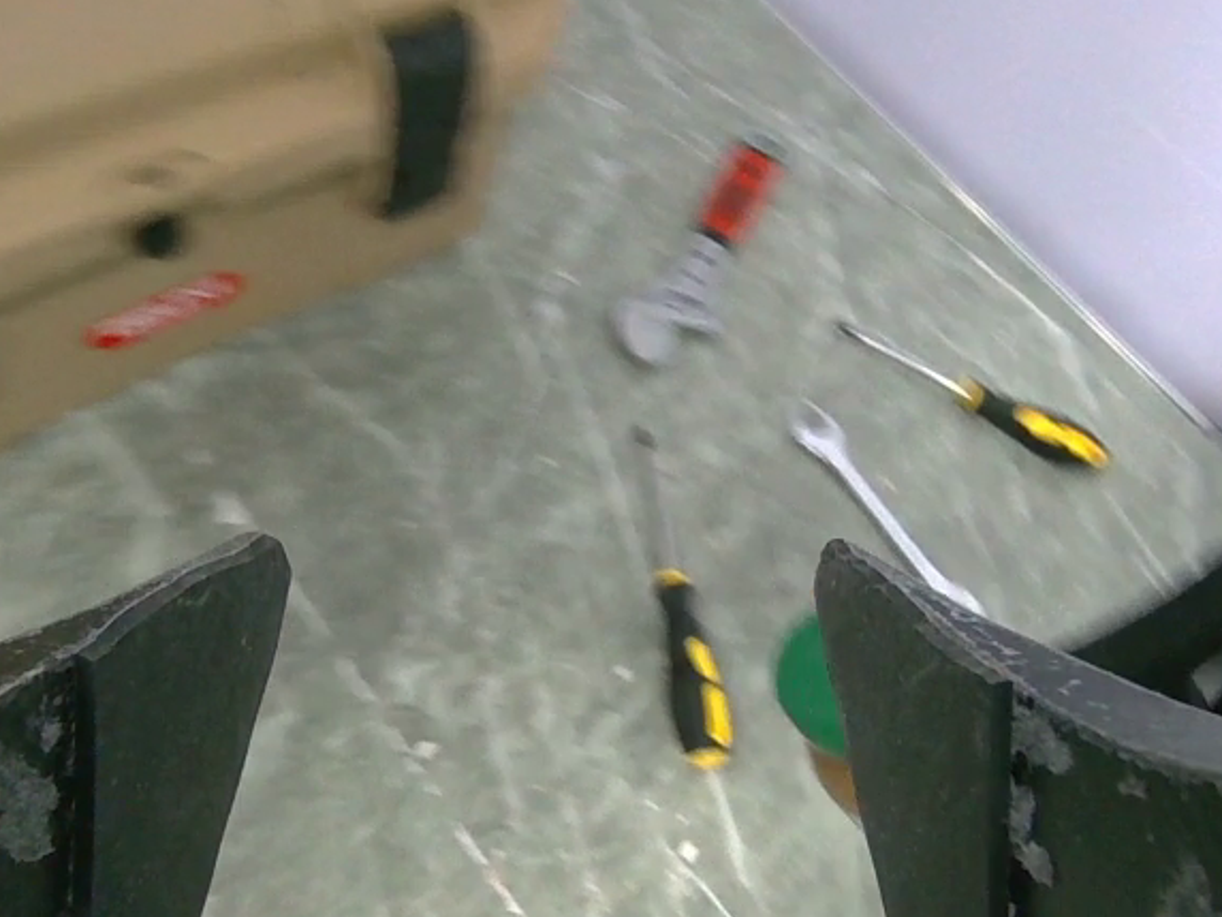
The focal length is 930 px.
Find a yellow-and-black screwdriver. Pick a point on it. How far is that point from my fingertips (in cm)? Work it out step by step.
Where the fingertips would meet: pixel (547, 555), depth ≈ 14.9 cm
Yellow-and-black screwdriver: pixel (1030, 424), depth ≈ 62.1 cm
Forward = object depth − fingertip depth = 62.1 − 14.9 = 47.2 cm
Right of the fingertips ≈ 30.7 cm
Down from the fingertips ≈ -3.2 cm
Straight-line distance = √(forward² + right² + down²) = √(47.2² + 30.7² + (-3.2)²) = 56.4 cm
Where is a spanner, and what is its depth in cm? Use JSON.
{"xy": [817, 430], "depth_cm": 60.1}
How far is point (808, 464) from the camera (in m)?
0.592
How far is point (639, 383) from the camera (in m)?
0.592
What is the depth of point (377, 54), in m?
0.394
